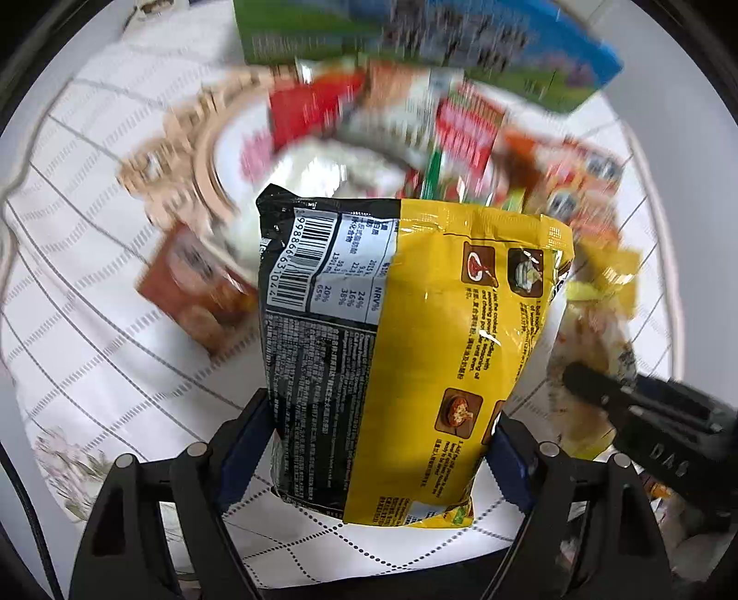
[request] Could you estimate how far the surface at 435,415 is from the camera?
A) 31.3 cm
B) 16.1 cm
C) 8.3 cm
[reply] C
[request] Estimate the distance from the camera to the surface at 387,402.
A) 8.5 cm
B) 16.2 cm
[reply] A
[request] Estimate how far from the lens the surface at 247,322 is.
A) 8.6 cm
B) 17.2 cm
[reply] B
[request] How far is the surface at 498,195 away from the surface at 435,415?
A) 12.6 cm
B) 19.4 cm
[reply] B
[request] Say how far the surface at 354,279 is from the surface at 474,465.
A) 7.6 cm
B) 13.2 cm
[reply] A
